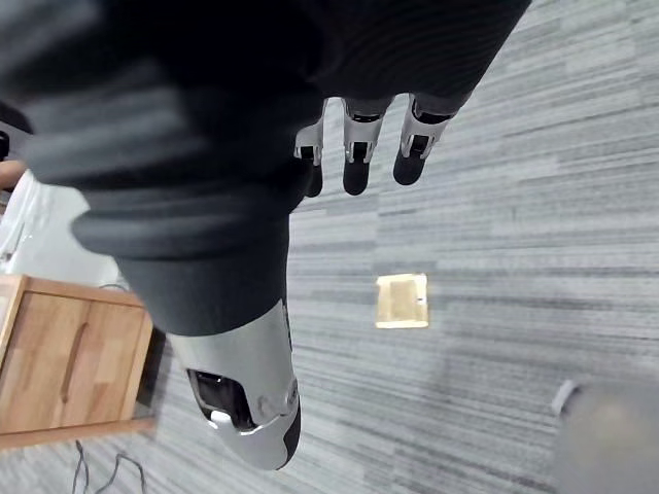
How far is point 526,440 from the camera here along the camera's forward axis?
462mm

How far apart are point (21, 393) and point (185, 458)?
0.437 meters

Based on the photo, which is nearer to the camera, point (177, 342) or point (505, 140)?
point (177, 342)

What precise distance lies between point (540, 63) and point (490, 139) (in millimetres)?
172

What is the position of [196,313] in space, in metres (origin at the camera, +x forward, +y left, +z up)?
(0.061, 0.024, -0.011)

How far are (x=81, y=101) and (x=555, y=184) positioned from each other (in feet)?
2.199

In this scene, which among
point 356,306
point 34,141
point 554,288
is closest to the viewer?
point 34,141

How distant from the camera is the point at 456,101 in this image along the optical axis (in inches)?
3.31

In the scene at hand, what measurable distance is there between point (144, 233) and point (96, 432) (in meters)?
1.112

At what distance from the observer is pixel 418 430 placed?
1.812 ft

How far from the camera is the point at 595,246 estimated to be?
485 mm

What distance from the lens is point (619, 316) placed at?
446 mm

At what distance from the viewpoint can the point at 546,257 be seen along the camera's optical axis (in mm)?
520

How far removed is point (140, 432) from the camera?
3.368 feet

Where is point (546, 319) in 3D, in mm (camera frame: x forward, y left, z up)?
(497, -362, -99)

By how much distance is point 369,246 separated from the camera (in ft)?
2.345

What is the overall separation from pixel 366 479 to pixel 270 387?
2.113 feet

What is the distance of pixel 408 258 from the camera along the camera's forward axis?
2.135 ft

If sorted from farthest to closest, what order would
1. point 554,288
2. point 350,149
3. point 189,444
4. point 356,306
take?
point 189,444 > point 356,306 > point 554,288 > point 350,149

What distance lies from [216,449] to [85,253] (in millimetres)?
1025

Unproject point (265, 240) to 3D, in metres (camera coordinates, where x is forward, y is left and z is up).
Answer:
(0.060, 0.011, 0.003)

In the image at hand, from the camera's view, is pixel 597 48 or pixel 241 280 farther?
pixel 597 48

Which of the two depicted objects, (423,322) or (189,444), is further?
(189,444)
